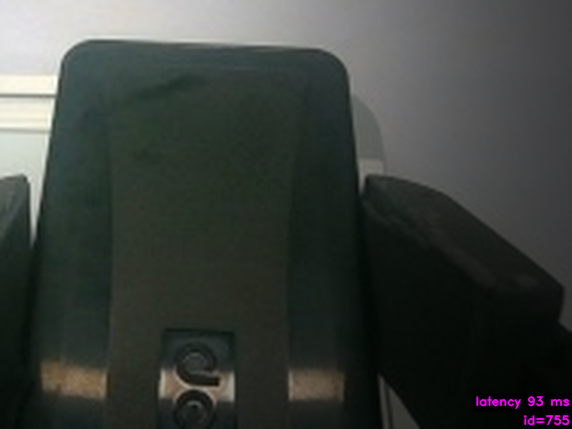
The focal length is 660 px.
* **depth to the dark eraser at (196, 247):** 0.090 meters.
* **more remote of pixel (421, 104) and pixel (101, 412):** Pixel (421, 104).
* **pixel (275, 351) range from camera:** 0.085 meters.
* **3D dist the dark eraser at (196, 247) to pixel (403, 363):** 0.031 meters.
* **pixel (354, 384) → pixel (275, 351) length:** 0.011 meters.
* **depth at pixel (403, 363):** 0.090 meters.
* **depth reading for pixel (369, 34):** 0.214 meters.
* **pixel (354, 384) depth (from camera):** 0.086 meters.
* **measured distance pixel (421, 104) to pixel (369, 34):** 0.029 meters.
